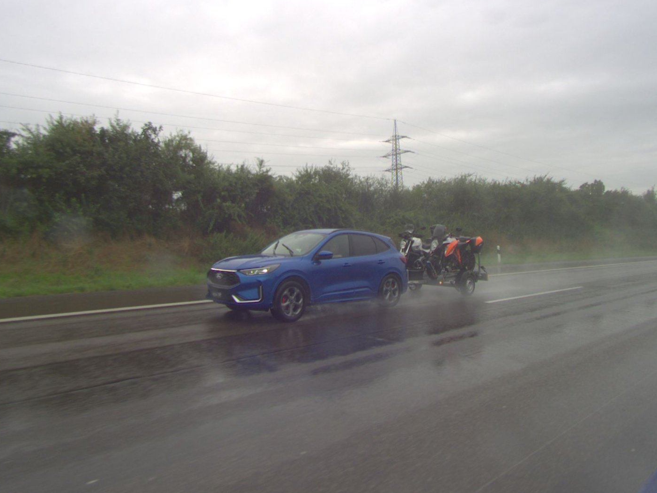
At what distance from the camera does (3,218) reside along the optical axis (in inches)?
577

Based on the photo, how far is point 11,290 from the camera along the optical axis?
1121 cm

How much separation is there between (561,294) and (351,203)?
55.0ft

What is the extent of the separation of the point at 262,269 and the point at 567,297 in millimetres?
7692

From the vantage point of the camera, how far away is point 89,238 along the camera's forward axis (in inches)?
650

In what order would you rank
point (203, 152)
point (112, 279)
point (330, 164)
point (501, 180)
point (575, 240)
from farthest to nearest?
1. point (575, 240)
2. point (501, 180)
3. point (330, 164)
4. point (203, 152)
5. point (112, 279)

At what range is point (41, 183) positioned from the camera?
16566mm

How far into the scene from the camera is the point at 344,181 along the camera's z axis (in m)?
26.0

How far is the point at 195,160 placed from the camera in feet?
68.2

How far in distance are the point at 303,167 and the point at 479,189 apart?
53.4ft

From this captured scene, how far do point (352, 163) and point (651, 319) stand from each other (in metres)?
21.3

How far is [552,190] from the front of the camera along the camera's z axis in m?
42.4

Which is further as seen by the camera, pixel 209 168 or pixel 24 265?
pixel 209 168

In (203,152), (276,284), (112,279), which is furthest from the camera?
(203,152)

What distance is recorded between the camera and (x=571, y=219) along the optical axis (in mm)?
46115

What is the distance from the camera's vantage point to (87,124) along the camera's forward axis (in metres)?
17.3

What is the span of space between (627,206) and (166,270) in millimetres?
60046

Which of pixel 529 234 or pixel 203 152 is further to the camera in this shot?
pixel 529 234

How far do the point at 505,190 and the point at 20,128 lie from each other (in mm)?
35258

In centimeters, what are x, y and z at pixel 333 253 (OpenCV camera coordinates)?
(9, 13, 884)

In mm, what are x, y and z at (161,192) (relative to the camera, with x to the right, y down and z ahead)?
(-6971, -2142, 18974)

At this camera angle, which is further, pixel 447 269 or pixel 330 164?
pixel 330 164

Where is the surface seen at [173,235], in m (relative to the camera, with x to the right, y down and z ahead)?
(-6.32, -0.44, 18.65)
